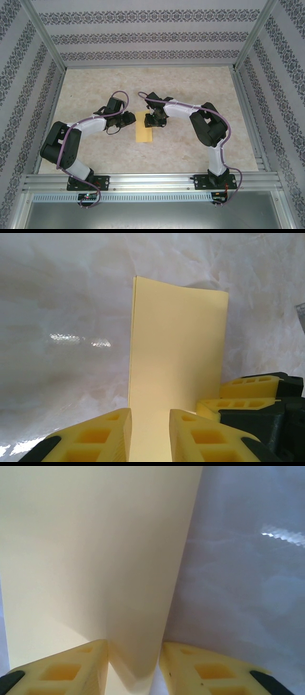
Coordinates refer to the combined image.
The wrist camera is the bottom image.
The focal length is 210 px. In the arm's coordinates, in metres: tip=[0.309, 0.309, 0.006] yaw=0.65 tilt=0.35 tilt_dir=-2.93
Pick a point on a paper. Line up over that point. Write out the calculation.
Paper: pixel (89, 547)
Where the gripper would land: (138, 649)
Error right in the image ≈ -0.018 m
Error up in the image ≈ 0.047 m
Image right, in the arm's axes = (cos(yaw), sin(yaw)) = (cos(0.65), sin(0.65)) = (0.796, 0.605)
Image up, in the arm's axes = (-sin(yaw), cos(yaw)) = (-0.605, 0.796)
Move = error right × image right + error up × image up = -0.018 × (0.796, 0.605) + 0.047 × (-0.605, 0.796) = (-0.043, 0.027) m
Goal = tip + move = (0.309, 0.309) + (-0.043, 0.027) = (0.266, 0.336) m
Distance to move = √((-0.043)² + 0.027²) = 0.051 m
Lined up already (within 0.02 m)? 0.051 ≥ 0.02, so no
